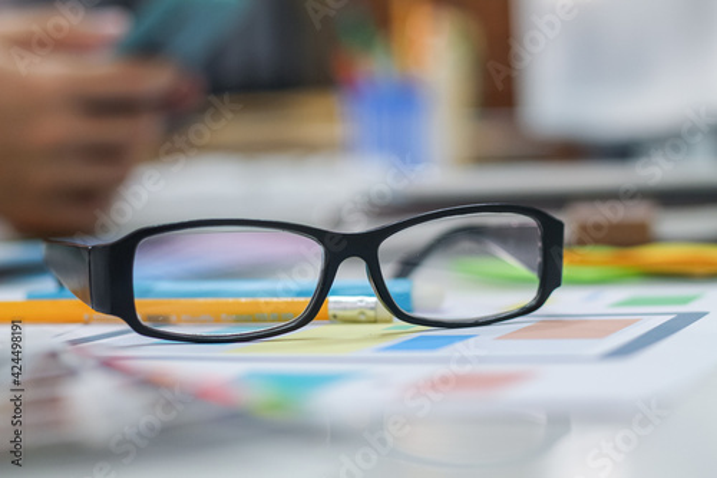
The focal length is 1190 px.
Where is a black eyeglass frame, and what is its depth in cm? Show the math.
Pixel: (337, 247)
Edges: (58, 277), (561, 256)
Apparent size = sqrt((561 - 58)^2 + (277 - 256)^2) = 503 px
Real size ≈ 15.1 cm
Depth = focal length * real size / apparent size = 1190 * 15.1 / 503 = 35.7 cm
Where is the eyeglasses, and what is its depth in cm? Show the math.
Pixel: (309, 264)
Edges: (63, 282), (558, 260)
Apparent size = sqrt((558 - 63)^2 + (282 - 260)^2) = 495 px
Real size ≈ 15.7 cm
Depth = focal length * real size / apparent size = 1190 * 15.7 / 495 = 37.7 cm
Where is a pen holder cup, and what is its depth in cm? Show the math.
Pixel: (387, 119)
Edges: (346, 85), (429, 155)
Apparent size = sqrt((429 - 346)^2 + (155 - 85)^2) = 109 px
Real size ≈ 9.0 cm
Depth = focal length * real size / apparent size = 1190 * 9.0 / 109 = 98.3 cm
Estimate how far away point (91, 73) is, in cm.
64.1
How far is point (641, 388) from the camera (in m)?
0.28
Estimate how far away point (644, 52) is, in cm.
101.3
